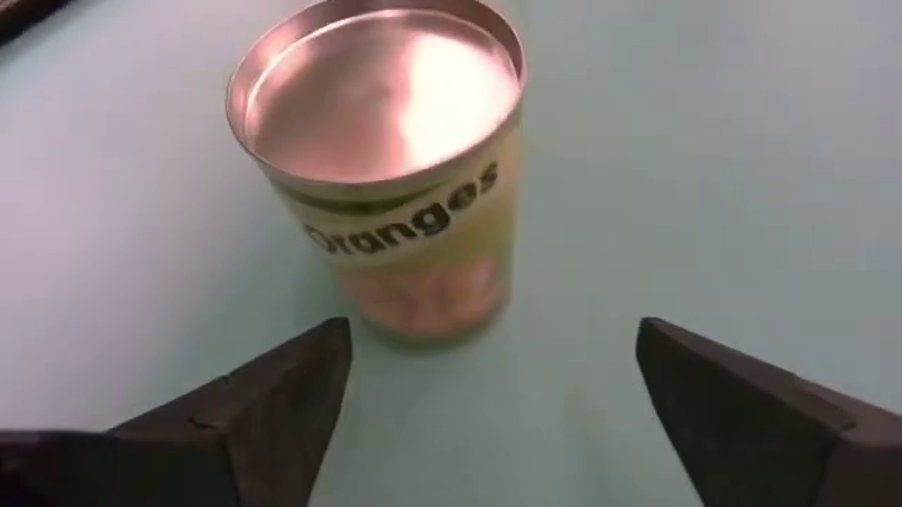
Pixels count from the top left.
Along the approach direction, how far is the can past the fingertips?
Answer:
0.8 inches.
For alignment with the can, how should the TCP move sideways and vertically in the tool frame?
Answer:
1.2 inches to the left, then 2.1 inches up.
